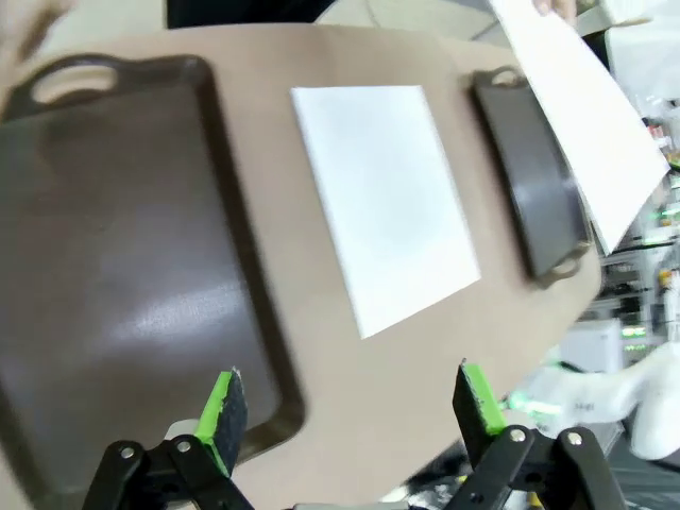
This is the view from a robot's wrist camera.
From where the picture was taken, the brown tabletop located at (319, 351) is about 392 mm away.
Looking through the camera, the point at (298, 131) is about 405 mm away.
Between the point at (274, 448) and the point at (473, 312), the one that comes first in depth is the point at (274, 448).
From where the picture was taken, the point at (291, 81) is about 407 mm away.
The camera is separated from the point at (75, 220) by 275 mm.
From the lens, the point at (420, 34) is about 544 mm away.
